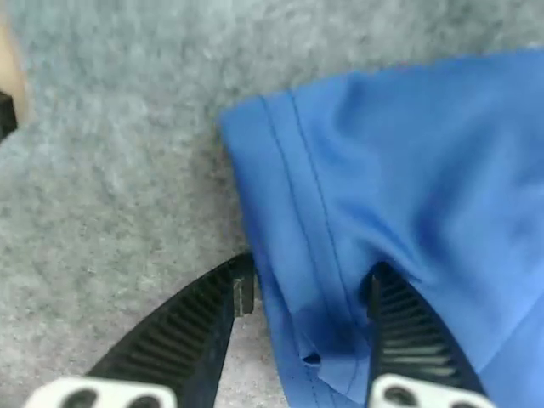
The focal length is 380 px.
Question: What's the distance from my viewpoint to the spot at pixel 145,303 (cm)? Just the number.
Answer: 12.9

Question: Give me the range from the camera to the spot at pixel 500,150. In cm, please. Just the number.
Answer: 9.4

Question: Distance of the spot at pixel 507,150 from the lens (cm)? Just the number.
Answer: 9.4

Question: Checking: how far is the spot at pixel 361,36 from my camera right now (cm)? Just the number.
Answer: 9.1

